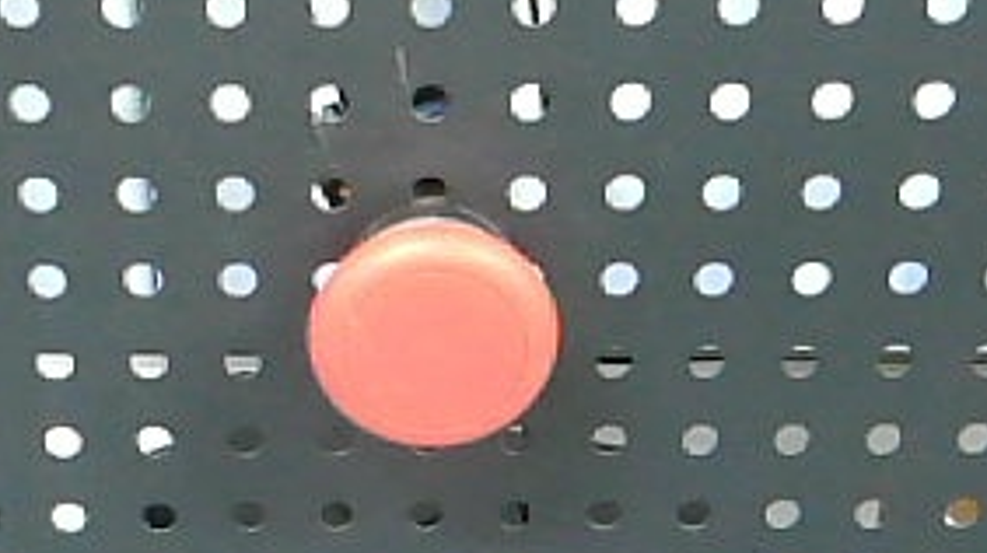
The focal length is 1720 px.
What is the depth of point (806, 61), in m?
0.267
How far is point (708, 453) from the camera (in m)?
0.299
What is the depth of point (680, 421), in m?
0.295
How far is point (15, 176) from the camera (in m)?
0.276
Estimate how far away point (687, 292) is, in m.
0.284
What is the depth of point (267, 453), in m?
0.299
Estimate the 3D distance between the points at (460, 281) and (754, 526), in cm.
8.4
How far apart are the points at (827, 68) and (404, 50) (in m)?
0.066
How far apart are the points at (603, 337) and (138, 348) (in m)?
0.078
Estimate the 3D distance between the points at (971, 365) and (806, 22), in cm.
7.1
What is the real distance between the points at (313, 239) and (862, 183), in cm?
8.9
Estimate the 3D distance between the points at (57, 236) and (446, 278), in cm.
6.7
